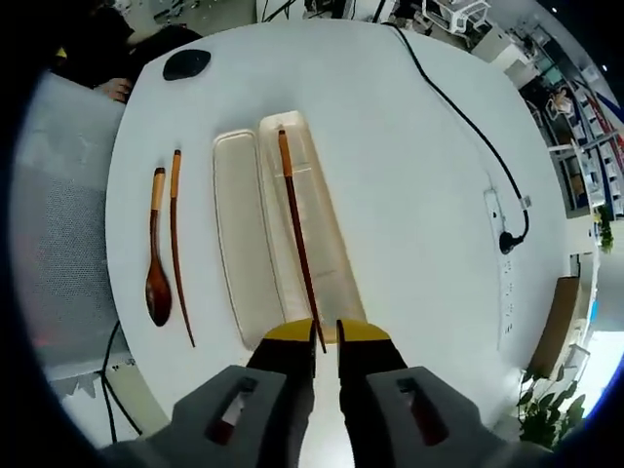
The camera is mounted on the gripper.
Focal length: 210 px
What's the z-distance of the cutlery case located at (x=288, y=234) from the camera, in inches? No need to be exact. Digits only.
8

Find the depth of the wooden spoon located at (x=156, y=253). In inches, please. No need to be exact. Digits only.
7

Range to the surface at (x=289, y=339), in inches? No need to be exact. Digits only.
3

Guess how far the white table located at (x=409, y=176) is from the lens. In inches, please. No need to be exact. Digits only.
9

